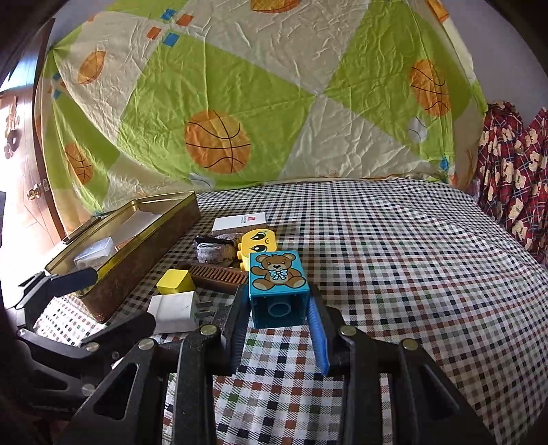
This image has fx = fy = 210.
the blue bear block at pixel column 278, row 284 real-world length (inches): 1.8
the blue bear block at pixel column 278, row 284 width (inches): 1.2
